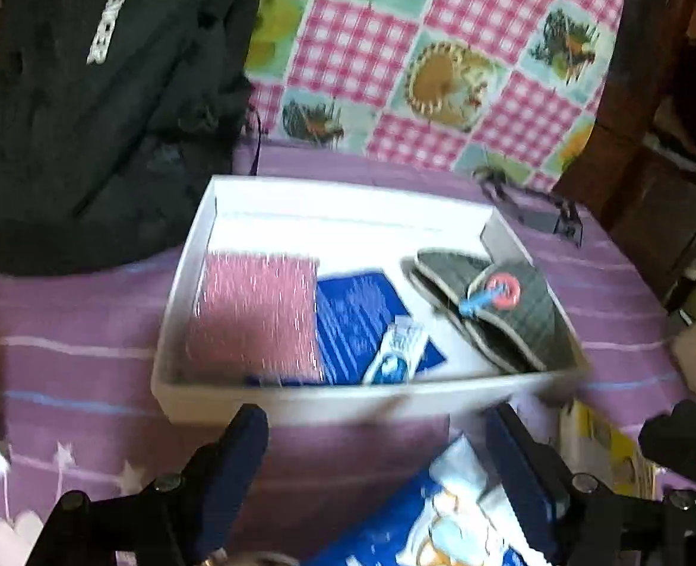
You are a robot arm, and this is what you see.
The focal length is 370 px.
how far past the spot at pixel (152, 276) is the spot at pixel (532, 256), depth-wise
Answer in a sentence.
Answer: The spot at pixel (532, 256) sits deeper in the scene than the spot at pixel (152, 276), by 103 millimeters.
Let me check the distance from the spot at pixel (177, 394) to the spot at pixel (366, 469). Answer in a sentence.
Answer: Going straight from the spot at pixel (177, 394) to the spot at pixel (366, 469) covers 103 millimeters.
What depth does the camera see the spot at pixel (366, 469) at? Answer in a sentence.
Answer: Relative to the camera, the spot at pixel (366, 469) sits at a depth of 173 millimeters.
what is distance of the spot at pixel (291, 429) to the camera
Answer in a sentence.
Answer: Seen from the camera, the spot at pixel (291, 429) lies at a depth of 184 millimeters.
